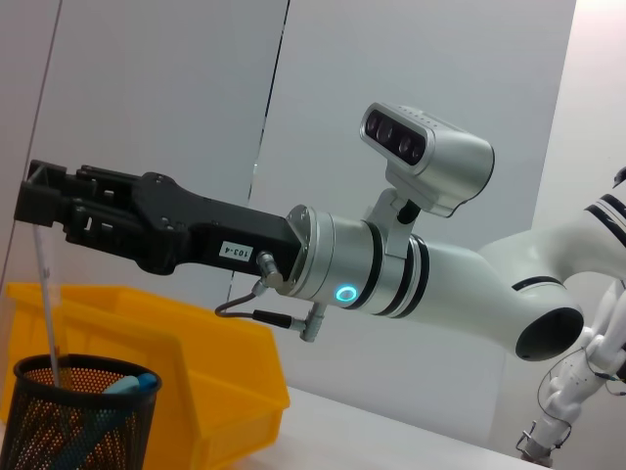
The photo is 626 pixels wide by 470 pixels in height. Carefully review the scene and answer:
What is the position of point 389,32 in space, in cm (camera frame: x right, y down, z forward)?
(11.9, -29.2, 85.3)

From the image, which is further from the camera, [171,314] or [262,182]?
[262,182]

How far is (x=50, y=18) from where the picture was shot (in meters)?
0.525

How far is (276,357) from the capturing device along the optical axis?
0.543 metres

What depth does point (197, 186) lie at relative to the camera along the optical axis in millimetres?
773

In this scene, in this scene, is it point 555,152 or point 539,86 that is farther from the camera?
point 555,152

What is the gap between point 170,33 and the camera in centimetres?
67.2

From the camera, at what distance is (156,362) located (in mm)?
438

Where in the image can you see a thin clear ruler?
(46,313)

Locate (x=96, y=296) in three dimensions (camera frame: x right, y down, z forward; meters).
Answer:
(-0.205, 0.057, 0.586)

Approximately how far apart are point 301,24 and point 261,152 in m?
0.198

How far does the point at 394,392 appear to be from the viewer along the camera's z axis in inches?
32.04

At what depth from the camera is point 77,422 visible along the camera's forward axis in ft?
1.038

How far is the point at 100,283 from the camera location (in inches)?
25.28

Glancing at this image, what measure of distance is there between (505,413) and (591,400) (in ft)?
1.069

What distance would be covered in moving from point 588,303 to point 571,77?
0.850 meters

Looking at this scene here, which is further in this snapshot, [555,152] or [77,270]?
[555,152]

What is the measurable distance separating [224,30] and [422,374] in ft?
1.705
